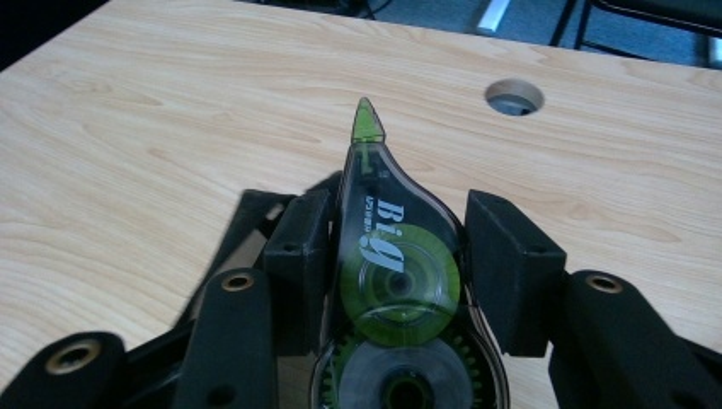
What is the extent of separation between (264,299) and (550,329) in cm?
5.6

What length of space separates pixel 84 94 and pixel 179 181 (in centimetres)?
19.3

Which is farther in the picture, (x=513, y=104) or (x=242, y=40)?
(x=242, y=40)

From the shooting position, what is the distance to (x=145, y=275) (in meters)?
0.255

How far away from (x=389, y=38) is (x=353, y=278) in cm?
37.3

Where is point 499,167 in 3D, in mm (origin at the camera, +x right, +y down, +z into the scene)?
(106, -27, 281)

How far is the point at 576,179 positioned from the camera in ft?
0.879

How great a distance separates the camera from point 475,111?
319 millimetres

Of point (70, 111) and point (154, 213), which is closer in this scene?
point (154, 213)

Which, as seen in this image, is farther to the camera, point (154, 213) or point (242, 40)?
point (242, 40)

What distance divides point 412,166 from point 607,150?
0.486 feet

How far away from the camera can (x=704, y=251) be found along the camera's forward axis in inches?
9.00

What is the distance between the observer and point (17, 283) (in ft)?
0.856

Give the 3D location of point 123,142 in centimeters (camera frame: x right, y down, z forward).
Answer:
(-21.8, -5.7, 33.8)

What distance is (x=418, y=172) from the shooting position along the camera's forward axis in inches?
11.21

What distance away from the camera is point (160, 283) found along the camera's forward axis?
0.822ft

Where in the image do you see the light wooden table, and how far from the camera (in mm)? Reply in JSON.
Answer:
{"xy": [128, 128], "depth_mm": 348}

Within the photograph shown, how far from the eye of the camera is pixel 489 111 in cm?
31.7
